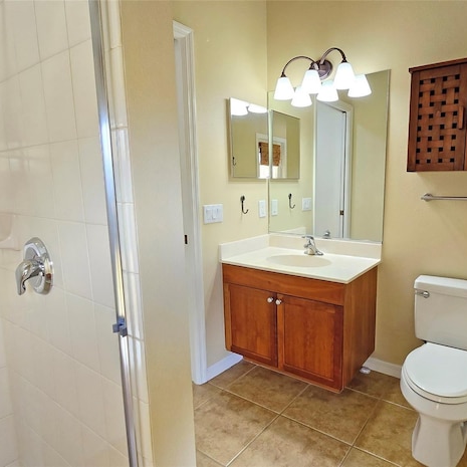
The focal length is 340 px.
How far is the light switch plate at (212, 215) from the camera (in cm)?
215.2
